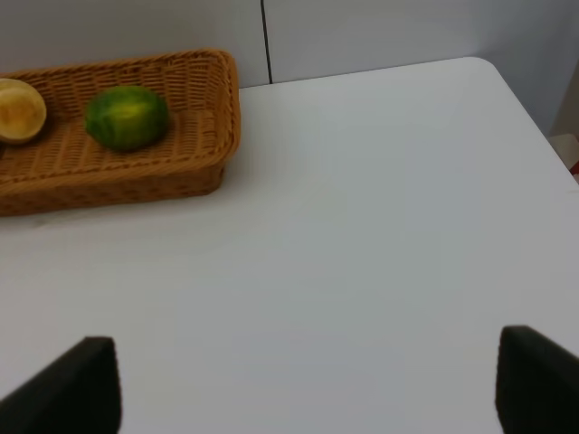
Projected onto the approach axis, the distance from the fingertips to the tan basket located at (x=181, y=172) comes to 0.365 m.
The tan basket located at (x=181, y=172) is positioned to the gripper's left.
